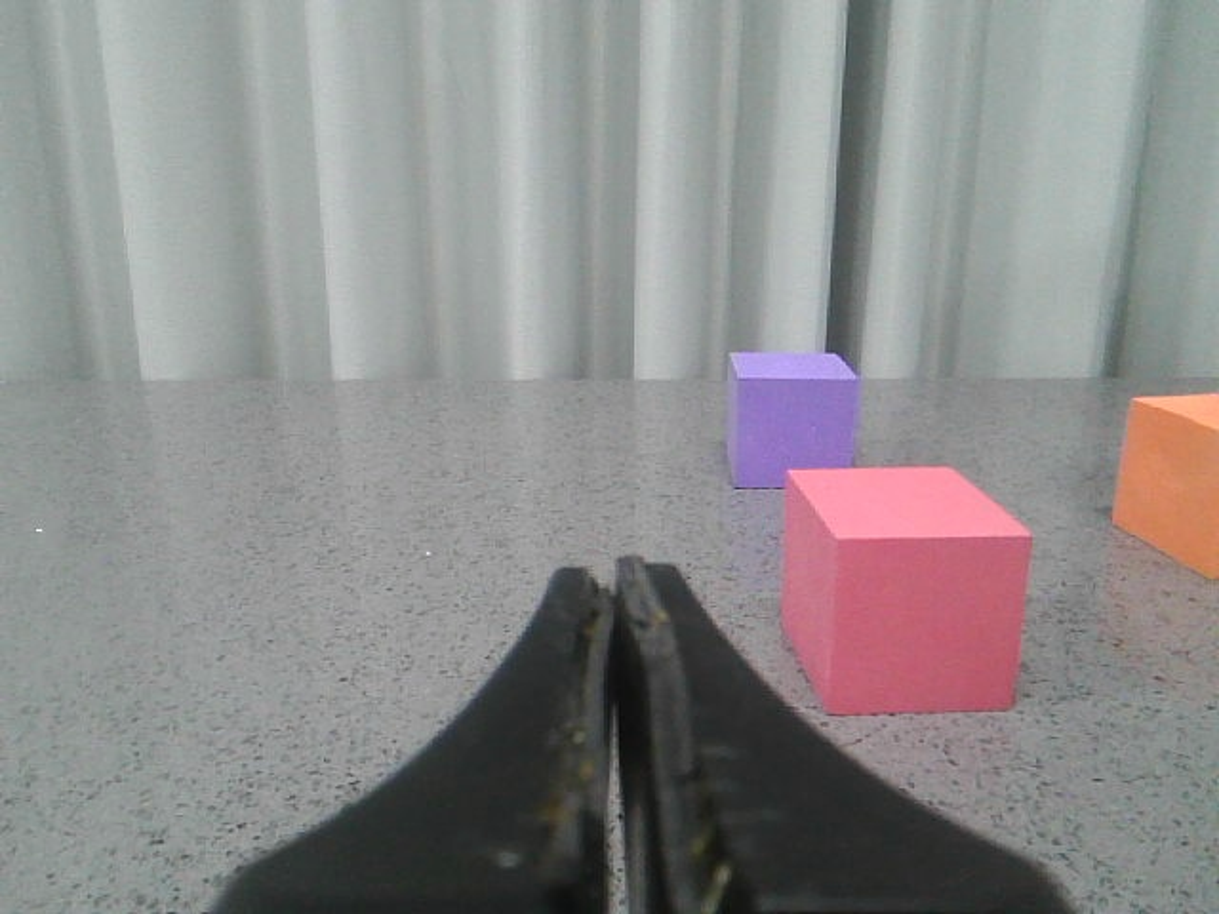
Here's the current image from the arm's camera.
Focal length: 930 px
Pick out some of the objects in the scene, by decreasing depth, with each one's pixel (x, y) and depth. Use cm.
purple cube: [785, 410], 47.8 cm
orange cube: [1166, 496], 41.2 cm
pink cube: [903, 589], 28.7 cm

